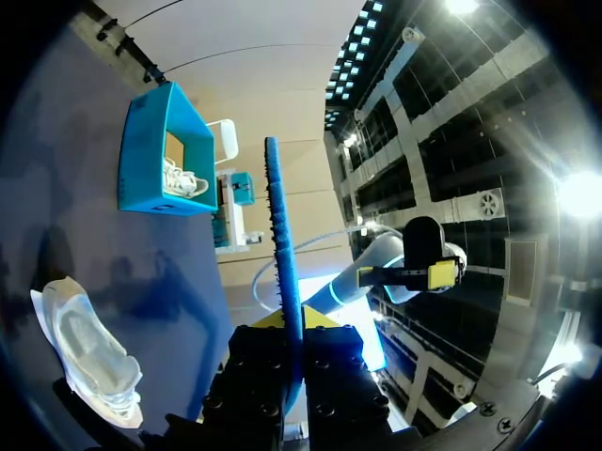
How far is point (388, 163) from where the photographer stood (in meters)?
4.98

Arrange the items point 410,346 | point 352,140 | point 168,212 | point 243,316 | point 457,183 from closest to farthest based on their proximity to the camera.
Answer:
point 168,212, point 243,316, point 457,183, point 410,346, point 352,140

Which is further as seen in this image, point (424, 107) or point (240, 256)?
point (424, 107)

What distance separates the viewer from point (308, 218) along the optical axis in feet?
7.96

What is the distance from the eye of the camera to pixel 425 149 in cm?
370.6

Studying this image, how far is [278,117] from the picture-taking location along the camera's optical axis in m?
2.29

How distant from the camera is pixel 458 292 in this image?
3.31m

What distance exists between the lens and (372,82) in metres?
4.25

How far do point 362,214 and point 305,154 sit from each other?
4.59 metres

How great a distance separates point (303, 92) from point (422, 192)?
3688 millimetres

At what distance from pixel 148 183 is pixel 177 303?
0.39 m

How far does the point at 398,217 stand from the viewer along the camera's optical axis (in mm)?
5071

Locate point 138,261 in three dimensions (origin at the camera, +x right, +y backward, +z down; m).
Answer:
(-0.388, -0.363, 0.076)

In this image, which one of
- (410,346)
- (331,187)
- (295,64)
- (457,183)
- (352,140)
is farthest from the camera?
(352,140)

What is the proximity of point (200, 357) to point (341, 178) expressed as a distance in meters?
6.99

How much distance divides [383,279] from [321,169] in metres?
2.54

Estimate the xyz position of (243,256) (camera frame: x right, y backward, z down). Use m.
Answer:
(-0.643, -2.231, 0.297)

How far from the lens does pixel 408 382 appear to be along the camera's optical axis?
4541 mm

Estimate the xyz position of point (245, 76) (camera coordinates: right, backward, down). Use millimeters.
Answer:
(-563, -1600, -1645)

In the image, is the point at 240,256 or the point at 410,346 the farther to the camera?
the point at 410,346

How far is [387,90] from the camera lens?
4072mm

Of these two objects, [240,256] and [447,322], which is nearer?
[240,256]

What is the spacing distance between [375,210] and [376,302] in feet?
10.54
